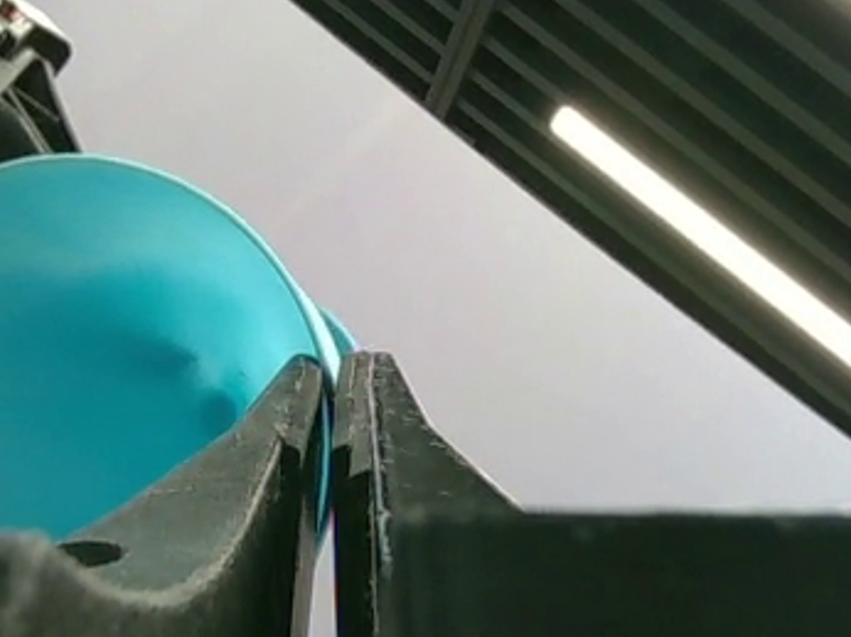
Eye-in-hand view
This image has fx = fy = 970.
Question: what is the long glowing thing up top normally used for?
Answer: lighting up the room

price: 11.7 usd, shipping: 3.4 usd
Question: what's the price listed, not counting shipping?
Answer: the price is 11.7 usd.

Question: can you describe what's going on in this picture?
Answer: a dark, worn gripper is pinching the rim of a shiny blue, rounded container. the camera is looking upward, with a pale grey surface behind and a dark slatted ceiling with a bright light in the upper right.

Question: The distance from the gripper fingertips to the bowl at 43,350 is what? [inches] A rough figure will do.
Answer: Roughly 2 inches.

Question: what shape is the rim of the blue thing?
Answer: curved, like part of a circle

